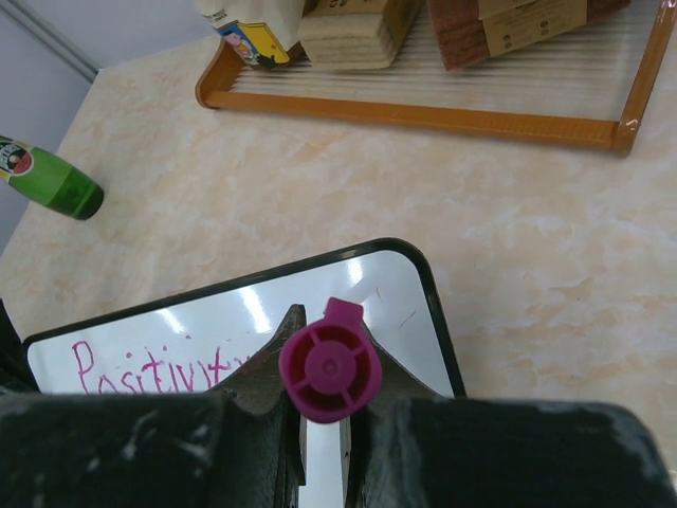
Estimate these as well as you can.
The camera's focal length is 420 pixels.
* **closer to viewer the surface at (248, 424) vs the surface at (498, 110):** the surface at (248, 424)
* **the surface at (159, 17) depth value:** 66.2cm
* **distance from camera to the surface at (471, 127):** 35.3cm
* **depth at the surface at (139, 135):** 63.0cm
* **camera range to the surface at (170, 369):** 25.1cm
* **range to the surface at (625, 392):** 25.1cm
